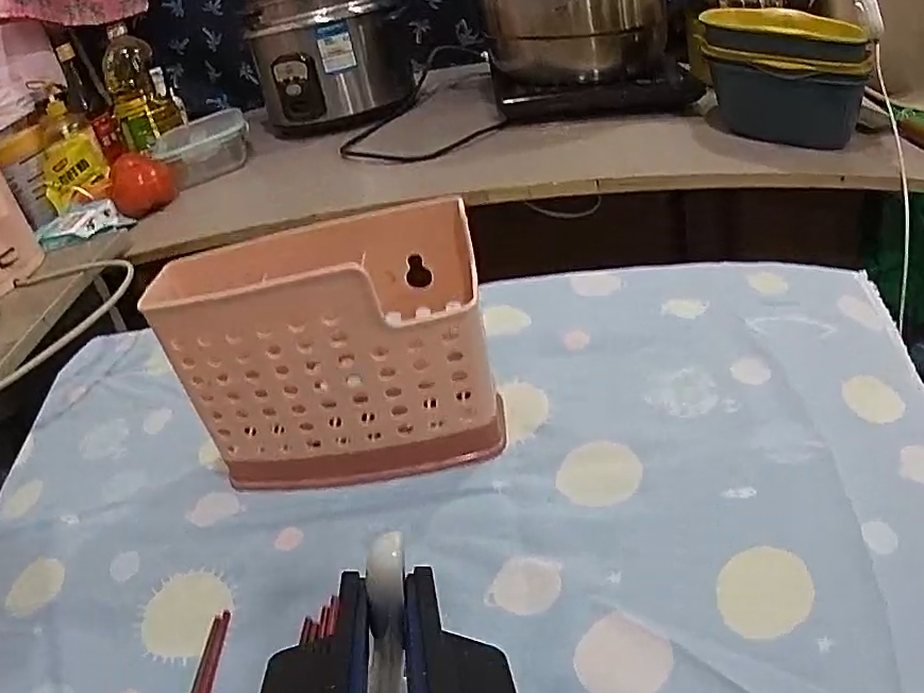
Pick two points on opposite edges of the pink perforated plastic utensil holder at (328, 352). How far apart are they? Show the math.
True size: about 15.9 cm
Edge pixels: (296, 229), (348, 482)
Apparent size = sqrt((348 - 296)^2 + (482 - 229)^2) = 258 px
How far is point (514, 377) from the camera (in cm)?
45.5
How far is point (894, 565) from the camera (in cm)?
26.5
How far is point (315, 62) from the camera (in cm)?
84.8
